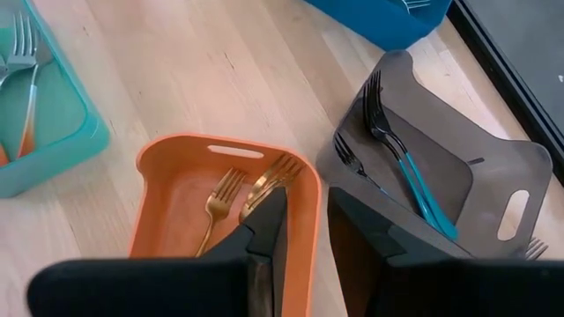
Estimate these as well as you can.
Q: If this photo were rotated 180 degrees, which would then sit nearer the bottom edge, the gold fork @ x=224, y=194 or the blue-handled fork @ x=376, y=123?
A: the blue-handled fork
Q: If the camera were centred on the gold fork @ x=224, y=194 and should pan to centre the blue-handled fork @ x=376, y=123, which pan direction would be an error, right or left?
A: left
Q: Which sideways nudge to the gold fork @ x=224, y=194 is the risky one with the blue-handled fork @ x=376, y=123 nearby, left or right from the camera's view?
A: right
Q: Gust hitting the orange bin @ x=185, y=161 on its outward-facing side: would it move left or right in the photo?
A: right
Q: Where should a robot be, left or right of the orange bin @ x=185, y=161, to pull it away from the side edge of the picture it's nearest?
A: right
